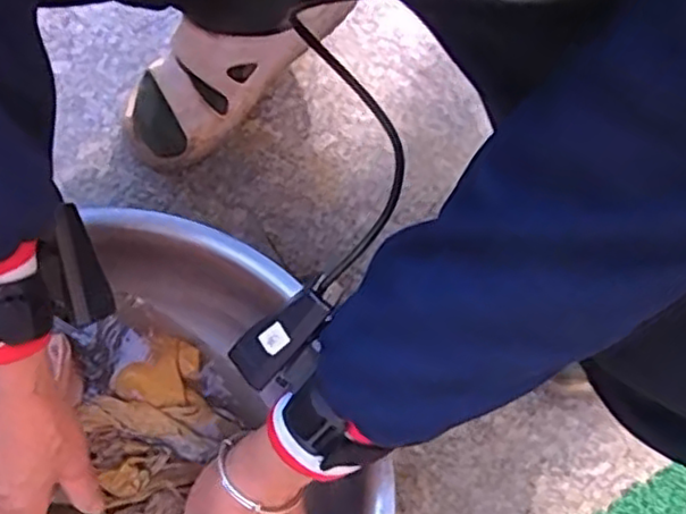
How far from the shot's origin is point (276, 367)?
400 millimetres

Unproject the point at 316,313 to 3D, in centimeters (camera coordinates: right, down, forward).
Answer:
(-1.6, 3.1, 38.8)

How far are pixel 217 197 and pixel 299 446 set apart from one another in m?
0.302

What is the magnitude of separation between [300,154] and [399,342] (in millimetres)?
361

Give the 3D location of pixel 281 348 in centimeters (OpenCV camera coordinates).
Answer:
(-3.5, 5.1, 39.6)

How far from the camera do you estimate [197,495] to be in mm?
448

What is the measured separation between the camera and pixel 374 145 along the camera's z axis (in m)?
0.668

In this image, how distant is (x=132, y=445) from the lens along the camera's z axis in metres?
0.509

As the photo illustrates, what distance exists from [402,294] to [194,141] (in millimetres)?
345

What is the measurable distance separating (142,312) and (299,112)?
0.234 m

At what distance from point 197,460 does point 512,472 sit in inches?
9.54

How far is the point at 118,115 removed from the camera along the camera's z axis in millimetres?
647

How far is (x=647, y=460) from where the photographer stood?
0.587 metres

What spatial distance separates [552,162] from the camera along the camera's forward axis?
0.267m

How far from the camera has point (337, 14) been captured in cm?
63.9

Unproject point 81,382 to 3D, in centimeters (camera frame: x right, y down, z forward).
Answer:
(-20.0, 9.6, 52.8)

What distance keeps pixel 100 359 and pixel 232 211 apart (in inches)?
6.72

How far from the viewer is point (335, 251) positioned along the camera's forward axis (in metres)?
0.624

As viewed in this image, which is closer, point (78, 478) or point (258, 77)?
point (78, 478)
